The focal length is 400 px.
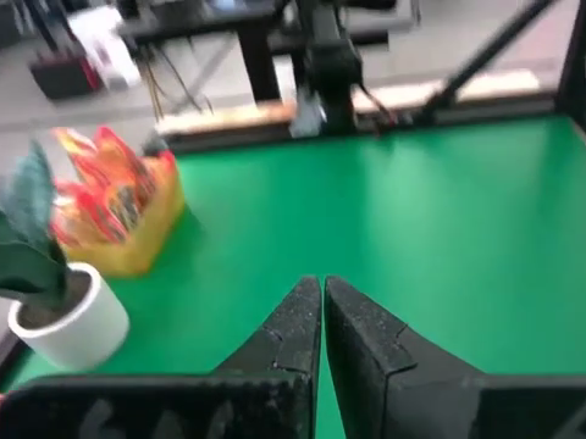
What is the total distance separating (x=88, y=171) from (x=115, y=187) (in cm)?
4.6

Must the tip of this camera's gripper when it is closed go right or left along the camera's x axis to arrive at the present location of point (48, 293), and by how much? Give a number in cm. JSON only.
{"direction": "left", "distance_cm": 24.5}

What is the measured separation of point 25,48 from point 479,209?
629.4 centimetres

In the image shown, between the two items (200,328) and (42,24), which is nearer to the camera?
(200,328)

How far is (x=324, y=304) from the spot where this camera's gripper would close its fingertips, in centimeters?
1.9

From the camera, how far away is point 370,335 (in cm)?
7.0

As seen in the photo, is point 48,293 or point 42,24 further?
point 42,24

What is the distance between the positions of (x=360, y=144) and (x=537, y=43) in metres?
2.924

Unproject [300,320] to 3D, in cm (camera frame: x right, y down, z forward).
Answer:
(0.1, 1.9, 7.6)

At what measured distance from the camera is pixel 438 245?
18.36 inches

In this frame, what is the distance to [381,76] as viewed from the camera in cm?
296.1

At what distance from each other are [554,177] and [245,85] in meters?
2.955

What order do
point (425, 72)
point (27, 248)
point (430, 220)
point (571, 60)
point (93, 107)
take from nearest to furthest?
1. point (27, 248)
2. point (430, 220)
3. point (571, 60)
4. point (425, 72)
5. point (93, 107)

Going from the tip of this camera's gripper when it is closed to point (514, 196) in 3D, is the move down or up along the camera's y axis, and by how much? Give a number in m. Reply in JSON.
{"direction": "up", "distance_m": 0.049}

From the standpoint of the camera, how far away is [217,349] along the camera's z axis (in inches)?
16.18

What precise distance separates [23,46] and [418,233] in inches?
247.34

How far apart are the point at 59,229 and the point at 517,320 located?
0.506m

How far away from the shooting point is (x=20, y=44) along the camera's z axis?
4.944 meters

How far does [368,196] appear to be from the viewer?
0.558 meters

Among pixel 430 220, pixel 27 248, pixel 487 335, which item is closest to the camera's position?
pixel 27 248

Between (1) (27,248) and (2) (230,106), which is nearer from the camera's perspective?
(1) (27,248)

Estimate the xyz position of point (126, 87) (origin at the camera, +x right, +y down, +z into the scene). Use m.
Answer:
(-1.595, -1.265, 3.740)

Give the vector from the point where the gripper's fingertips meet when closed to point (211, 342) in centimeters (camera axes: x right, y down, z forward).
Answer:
(-9.5, 11.2, 31.1)

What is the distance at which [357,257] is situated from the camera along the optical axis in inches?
18.67

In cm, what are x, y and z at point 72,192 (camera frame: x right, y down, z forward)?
(-25.2, -3.1, 44.4)

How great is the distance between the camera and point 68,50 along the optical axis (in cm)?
368.1

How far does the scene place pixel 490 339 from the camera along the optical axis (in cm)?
36.7
